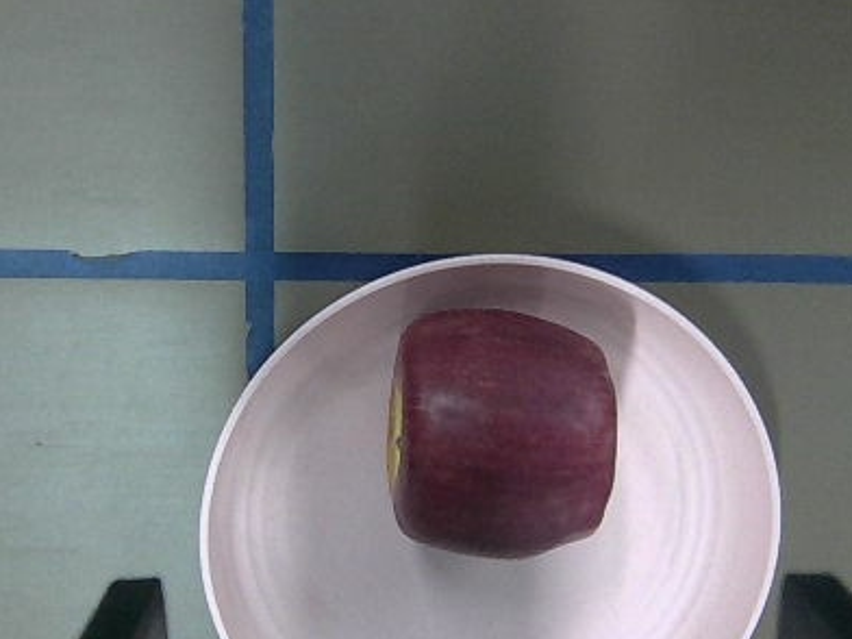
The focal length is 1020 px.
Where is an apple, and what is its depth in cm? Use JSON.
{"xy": [500, 405], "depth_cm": 28.3}
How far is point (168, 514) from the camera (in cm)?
36.8
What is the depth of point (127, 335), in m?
0.350
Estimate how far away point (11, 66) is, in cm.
32.6
